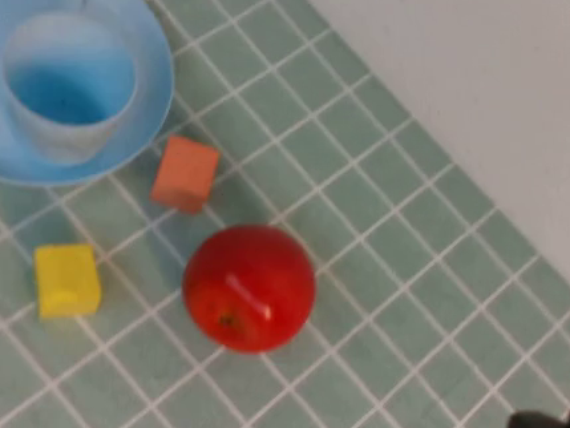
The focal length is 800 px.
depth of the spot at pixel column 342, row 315 Looks like 56.9 centimeters.
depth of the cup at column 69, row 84 Looks like 55.9 centimeters.
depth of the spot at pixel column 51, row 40 Looks like 56.1 centimeters.
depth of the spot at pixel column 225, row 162 Looks like 58.5 centimeters.
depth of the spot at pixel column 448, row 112 Looks like 63.4 centimeters.
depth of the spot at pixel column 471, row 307 Looks like 61.0 centimeters.
